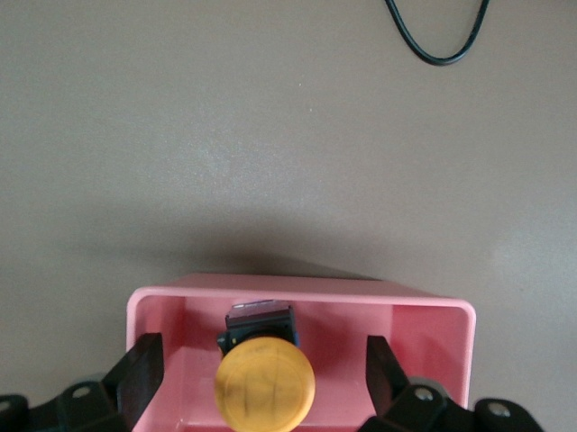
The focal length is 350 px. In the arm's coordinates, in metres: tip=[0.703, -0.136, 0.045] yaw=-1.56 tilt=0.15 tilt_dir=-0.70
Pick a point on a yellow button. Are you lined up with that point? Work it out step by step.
Yellow button: at (263, 385)
Where the gripper would land: (267, 344)
Error right in the image ≈ -0.003 m
Error up in the image ≈ -0.003 m
Image right, in the arm's axes = (cos(yaw), sin(yaw)) = (cos(-1.56), sin(-1.56)) = (0.011, -1.000)
Image up, in the arm's axes = (-sin(yaw), cos(yaw)) = (1.000, 0.011)
Move = error right × image right + error up × image up = -0.003 × (0.011, -1.000) + (-0.003) × (1.000, 0.011) = (-0.003, 0.003) m
Target = tip + move = (0.703, -0.136) + (-0.003, 0.003) = (0.700, -0.133) m
Length of the move = √((-0.003)² + 0.003²) = 0.004 m
Lined up (within 0.02 m)? 0.004 < 0.02, so yes
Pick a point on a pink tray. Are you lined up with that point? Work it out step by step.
Pink tray: at (432, 338)
Where the gripper would land: (267, 344)
Error right in the image ≈ 0.084 m
Error up in the image ≈ -0.003 m
Image right, in the arm's axes = (cos(yaw), sin(yaw)) = (cos(-1.56), sin(-1.56)) = (0.011, -1.000)
Image up, in the arm's axes = (-sin(yaw), cos(yaw)) = (1.000, 0.011)
Move = error right × image right + error up × image up = 0.084 × (0.011, -1.000) + (-0.003) × (1.000, 0.011) = (-0.002, -0.084) m
Target = tip + move = (0.703, -0.136) + (-0.002, -0.084) = (0.701, -0.220) m
Length of the move = √((-0.002)² + (-0.084)²) = 0.084 m
Lined up (within 0.02 m)? 0.084 ≥ 0.02, so no
